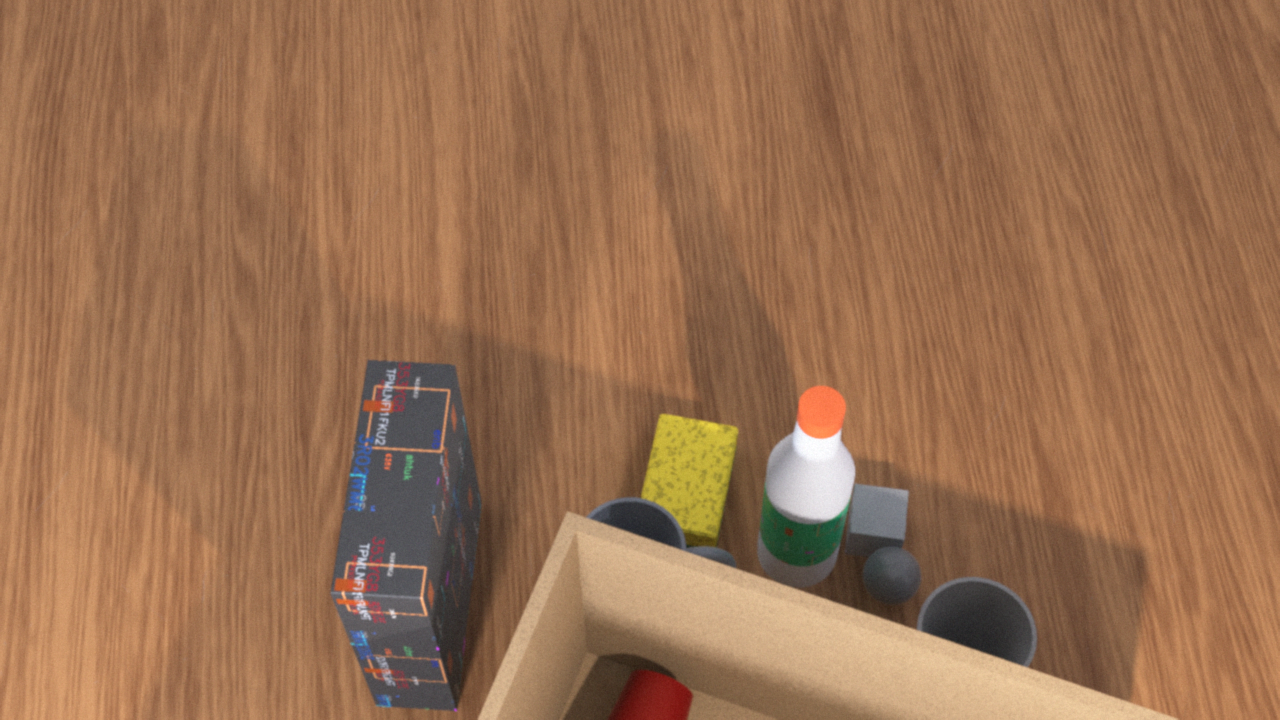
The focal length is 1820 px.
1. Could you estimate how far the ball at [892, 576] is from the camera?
1.31 meters
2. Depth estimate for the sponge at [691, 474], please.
1.36 meters
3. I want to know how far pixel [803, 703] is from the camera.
1.25 meters
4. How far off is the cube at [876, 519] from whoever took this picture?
1.34 meters
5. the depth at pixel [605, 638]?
1.29 meters
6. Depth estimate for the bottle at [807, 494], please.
1.22 meters
